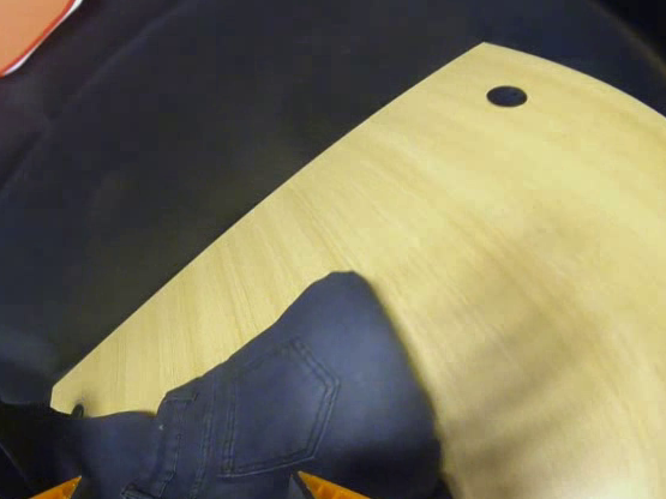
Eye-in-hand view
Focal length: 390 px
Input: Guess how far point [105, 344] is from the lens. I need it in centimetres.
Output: 54.5 centimetres
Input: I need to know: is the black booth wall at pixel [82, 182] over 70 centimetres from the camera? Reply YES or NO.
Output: NO
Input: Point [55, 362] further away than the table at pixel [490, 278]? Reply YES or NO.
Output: YES
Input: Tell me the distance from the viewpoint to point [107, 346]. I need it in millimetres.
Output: 540 millimetres
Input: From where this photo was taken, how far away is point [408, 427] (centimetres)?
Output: 22.6 centimetres
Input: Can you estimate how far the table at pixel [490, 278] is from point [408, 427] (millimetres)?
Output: 157 millimetres
